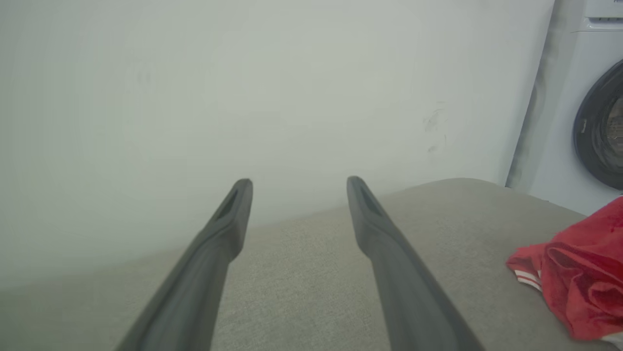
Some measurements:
Prompt: Could you estimate how far the surface at x=196, y=174 is from the camera, in mm?
Response: It's about 497 millimeters away.

Prompt: Find the distance between the white washing machine and the camera. Report lengths in mm.
Response: The white washing machine sits about 762 millimeters away.

Prompt: Locate the pale wall and estimate the distance from the camera (mm).
Response: x=219, y=87, 470 millimeters

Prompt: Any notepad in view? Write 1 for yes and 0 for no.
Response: 0

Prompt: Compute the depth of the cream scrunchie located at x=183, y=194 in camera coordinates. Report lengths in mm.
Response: I don't see the cream scrunchie anywhere in the frame.

